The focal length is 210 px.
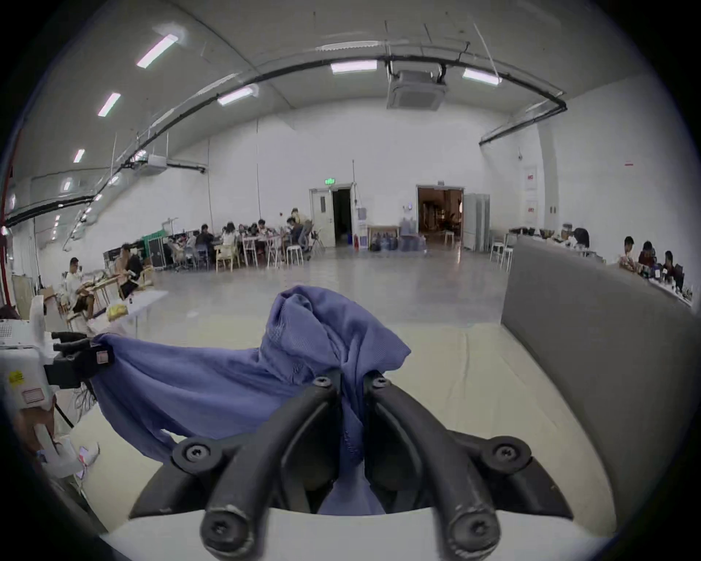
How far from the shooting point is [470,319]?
2.206 meters

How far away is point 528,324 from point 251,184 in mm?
8210

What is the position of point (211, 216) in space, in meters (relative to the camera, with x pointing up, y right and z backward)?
(2.660, -5.723, -7.034)

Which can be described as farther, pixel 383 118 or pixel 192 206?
pixel 192 206

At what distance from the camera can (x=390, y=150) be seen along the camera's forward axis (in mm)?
5796

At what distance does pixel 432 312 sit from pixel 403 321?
0.449m

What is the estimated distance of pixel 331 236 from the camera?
6.935 m

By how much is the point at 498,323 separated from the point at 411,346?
0.594 m

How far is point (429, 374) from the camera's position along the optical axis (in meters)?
0.738

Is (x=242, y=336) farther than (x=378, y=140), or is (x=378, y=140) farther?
(x=378, y=140)

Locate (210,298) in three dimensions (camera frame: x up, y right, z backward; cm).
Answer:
(-31.3, -242.2, -305.2)

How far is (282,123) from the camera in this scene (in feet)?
18.753

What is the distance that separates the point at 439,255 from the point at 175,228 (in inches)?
436.03

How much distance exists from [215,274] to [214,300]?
209.1 centimetres

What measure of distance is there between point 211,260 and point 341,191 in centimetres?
464.4

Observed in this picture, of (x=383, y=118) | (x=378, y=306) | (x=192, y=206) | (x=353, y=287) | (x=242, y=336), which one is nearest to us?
(x=242, y=336)

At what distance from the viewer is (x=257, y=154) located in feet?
20.199

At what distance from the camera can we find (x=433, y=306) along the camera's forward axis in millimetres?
2609

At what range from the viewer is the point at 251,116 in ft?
17.812

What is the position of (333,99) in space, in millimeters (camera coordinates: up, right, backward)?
(6090, -571, -5206)

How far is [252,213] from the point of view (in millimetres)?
6872

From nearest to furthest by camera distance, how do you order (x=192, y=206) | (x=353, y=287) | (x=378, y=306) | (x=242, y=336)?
(x=242, y=336), (x=378, y=306), (x=353, y=287), (x=192, y=206)
